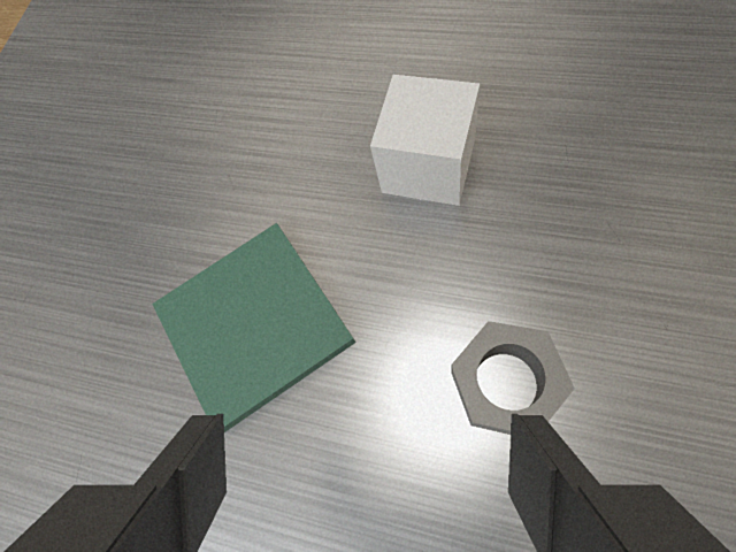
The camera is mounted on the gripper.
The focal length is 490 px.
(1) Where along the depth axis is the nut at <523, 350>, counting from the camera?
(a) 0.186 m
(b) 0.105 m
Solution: a
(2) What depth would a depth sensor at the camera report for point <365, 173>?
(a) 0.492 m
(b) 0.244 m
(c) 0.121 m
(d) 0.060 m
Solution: b
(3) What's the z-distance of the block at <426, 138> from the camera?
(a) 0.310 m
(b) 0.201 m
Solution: b
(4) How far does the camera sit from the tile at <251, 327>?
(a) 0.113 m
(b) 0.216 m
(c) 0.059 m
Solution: b
